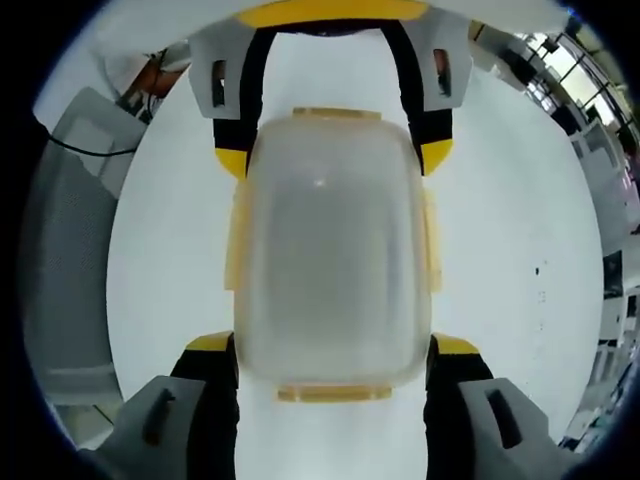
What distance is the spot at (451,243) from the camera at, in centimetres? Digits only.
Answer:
18.7
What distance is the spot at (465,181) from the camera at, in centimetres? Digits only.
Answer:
20.3
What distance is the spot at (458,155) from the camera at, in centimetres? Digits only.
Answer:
21.0
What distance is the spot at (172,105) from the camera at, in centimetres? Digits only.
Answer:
21.8
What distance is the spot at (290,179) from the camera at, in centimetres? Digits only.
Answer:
12.6
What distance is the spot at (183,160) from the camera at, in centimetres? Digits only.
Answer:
19.4
